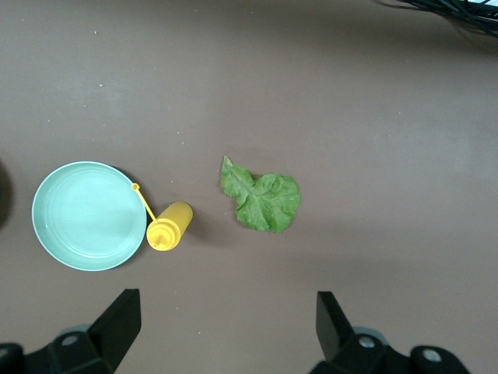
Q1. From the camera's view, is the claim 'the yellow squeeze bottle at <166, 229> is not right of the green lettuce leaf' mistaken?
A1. no

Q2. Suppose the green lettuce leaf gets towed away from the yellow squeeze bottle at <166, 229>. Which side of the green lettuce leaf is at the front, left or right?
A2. right

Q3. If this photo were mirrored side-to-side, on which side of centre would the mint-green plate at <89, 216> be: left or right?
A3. right

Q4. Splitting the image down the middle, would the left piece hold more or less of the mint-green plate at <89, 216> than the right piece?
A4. more

